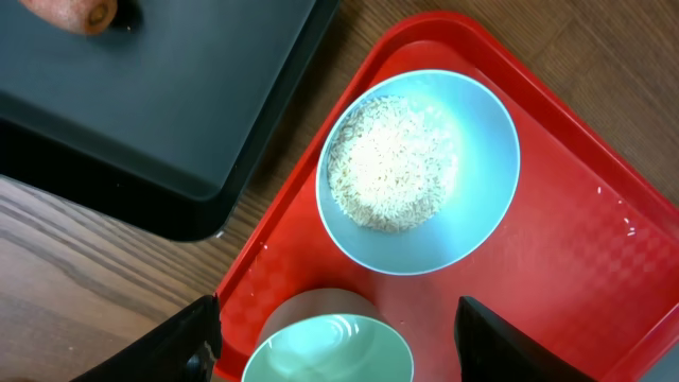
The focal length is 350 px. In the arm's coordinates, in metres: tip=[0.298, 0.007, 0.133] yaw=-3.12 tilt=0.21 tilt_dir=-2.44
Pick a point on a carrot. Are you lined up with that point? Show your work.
Carrot: at (83, 16)
Where the gripper would land: (304, 178)
Error right in the picture ≈ -0.097 m
Error up in the picture ≈ 0.087 m
Picture right, in the arm's axes = (cos(yaw), sin(yaw)) = (cos(-3.12), sin(-3.12)) = (-1.000, -0.022)
Picture up, in the arm's axes = (-sin(yaw), cos(yaw)) = (0.022, -1.000)
Move = error right * picture right + error up * picture up = -0.097 * (-1.000, -0.022) + 0.087 * (0.022, -1.000) = (0.099, -0.085) m
New position = tip + move = (0.298, 0.007) + (0.099, -0.085) = (0.397, -0.078) m
Distance to move = sqrt(0.099^2 + (-0.085)^2) = 0.130 m
Lined up (within 0.02 m)? 0.130 >= 0.02, so no
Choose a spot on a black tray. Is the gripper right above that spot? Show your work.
Black tray: at (142, 107)
Where the gripper would land: (304, 178)
Error right in the picture ≈ -0.092 m
Error up in the picture ≈ 0.045 m
Picture right, in the arm's axes = (cos(yaw), sin(yaw)) = (cos(-3.12), sin(-3.12)) = (-1.000, -0.022)
Picture up, in the arm's axes = (-sin(yaw), cos(yaw)) = (0.022, -1.000)
Move = error right * picture right + error up * picture up = -0.092 * (-1.000, -0.022) + 0.045 * (0.022, -1.000) = (0.093, -0.043) m
New position = tip + move = (0.298, 0.007) + (0.093, -0.043) = (0.391, -0.036) m
Distance to move = sqrt(0.093^2 + (-0.043)^2) = 0.102 m
Lined up (within 0.02 m)? 0.102 >= 0.02, so no
